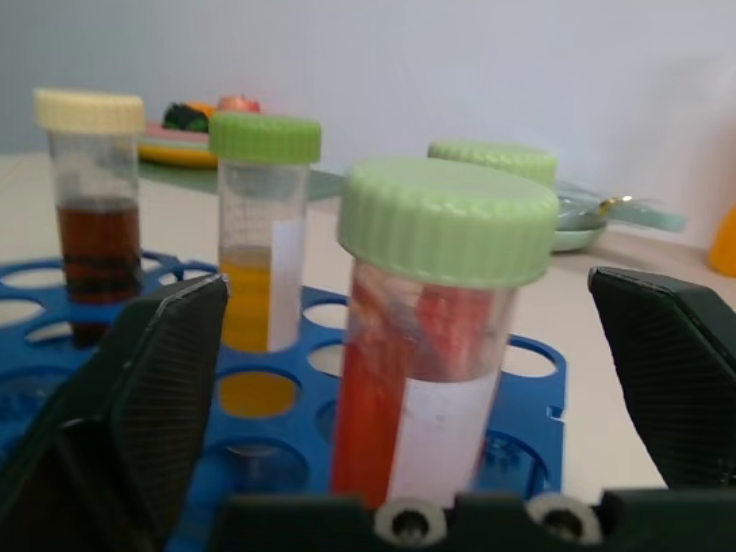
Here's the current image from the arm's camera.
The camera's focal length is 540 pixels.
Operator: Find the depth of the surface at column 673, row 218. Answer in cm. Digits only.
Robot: 42.0
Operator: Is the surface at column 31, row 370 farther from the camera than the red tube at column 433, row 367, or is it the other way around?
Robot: surface at column 31, row 370
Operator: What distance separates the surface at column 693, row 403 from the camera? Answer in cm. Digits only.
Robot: 7.1
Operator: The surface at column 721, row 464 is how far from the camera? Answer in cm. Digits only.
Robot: 6.5
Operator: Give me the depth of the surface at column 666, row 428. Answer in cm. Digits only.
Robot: 7.8
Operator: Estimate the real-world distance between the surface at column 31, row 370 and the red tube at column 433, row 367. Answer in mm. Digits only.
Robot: 127
